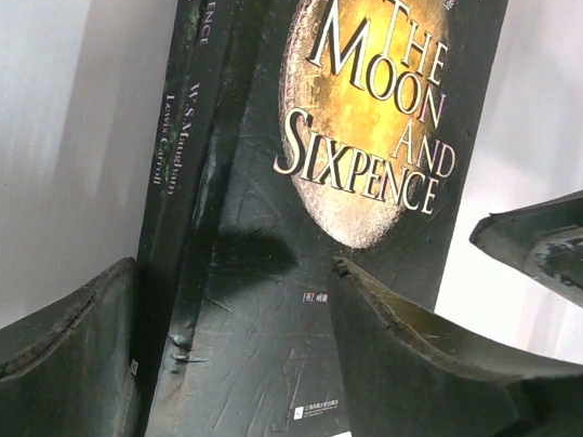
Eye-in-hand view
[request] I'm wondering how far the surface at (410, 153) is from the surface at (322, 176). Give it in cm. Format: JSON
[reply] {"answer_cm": 5.2}
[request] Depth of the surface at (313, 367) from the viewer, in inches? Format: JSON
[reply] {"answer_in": 6.9}
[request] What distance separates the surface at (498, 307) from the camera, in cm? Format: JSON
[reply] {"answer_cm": 38.8}
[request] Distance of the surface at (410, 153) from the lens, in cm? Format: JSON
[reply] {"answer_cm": 19.3}
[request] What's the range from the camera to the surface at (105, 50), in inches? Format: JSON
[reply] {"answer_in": 5.0}
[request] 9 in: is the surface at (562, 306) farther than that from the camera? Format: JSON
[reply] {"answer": true}
